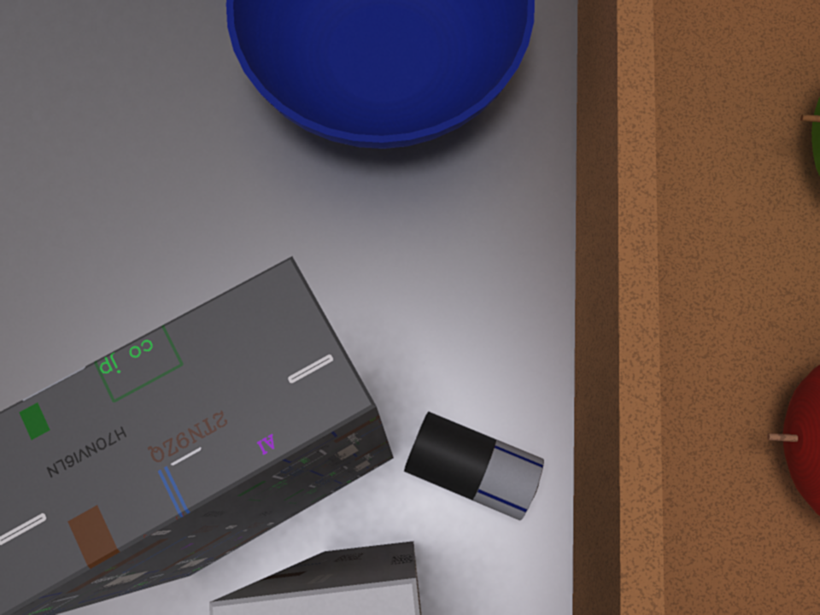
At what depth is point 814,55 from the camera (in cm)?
37.1

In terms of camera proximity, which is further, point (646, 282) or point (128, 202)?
point (128, 202)

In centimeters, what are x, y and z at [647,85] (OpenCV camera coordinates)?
(8.6, -8.0, 28.7)

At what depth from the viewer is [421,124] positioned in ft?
1.165

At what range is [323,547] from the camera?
320mm

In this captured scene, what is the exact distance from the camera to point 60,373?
339 millimetres

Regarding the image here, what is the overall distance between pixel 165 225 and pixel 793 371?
0.280m

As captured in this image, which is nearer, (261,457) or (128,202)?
(261,457)

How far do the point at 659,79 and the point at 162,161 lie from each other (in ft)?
0.765

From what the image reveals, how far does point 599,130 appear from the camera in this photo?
315 mm

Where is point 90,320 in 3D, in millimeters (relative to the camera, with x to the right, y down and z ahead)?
(-139, 6, 344)

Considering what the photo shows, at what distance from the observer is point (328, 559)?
0.242m

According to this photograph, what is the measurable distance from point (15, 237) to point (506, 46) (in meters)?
0.235

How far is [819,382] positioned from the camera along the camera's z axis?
287 millimetres

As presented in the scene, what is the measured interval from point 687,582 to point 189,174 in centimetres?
27.4

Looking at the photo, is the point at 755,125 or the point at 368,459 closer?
the point at 368,459

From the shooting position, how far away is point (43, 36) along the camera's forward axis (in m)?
0.380
